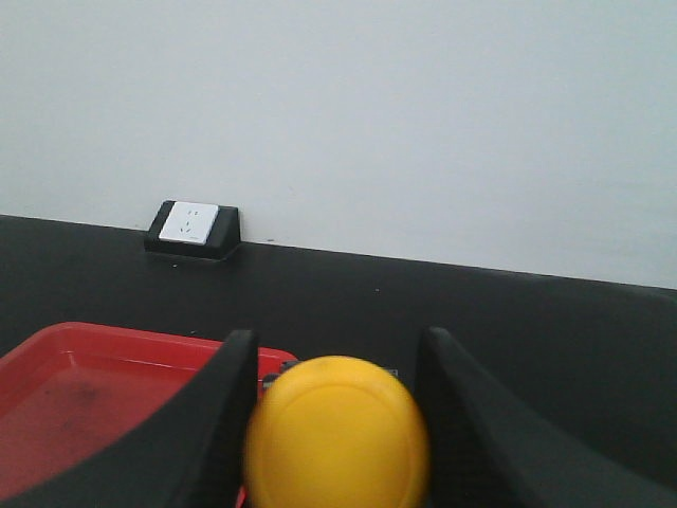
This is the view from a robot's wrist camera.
The spot at (403, 159) from the spot at (422, 153), distance in cm? Roughly is fine. Digits only.
Answer: 3
quick q: the spot at (75, 229) under 130 centimeters from the cam?
Answer: Yes.
From where the camera is, is the spot at (38, 368) the more distant one compared to the spot at (639, 275)?
Answer: No.
